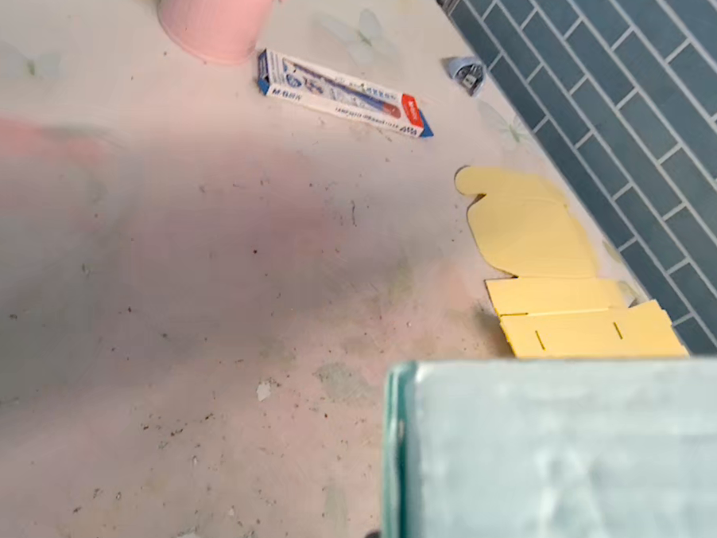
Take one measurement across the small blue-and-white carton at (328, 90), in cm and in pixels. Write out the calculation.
True size ~ 19.8 cm
Endpoints: (258, 69), (428, 122)
Size in the image = sqrt((428 - 258)**2 + (122 - 69)**2) = 178 px
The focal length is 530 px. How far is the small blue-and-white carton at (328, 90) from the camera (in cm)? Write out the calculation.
Distance from the camera = focal length * true size / size in the image = 530 * 19.8 / 178 = 59.0 cm
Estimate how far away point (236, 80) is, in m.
0.515
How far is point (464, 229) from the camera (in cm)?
58.7
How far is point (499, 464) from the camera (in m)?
0.060
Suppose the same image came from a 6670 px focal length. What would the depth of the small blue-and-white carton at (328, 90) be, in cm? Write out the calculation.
Distance from the camera = focal length * true size / size in the image = 6670 * 19.8 / 178 = 741.9 cm
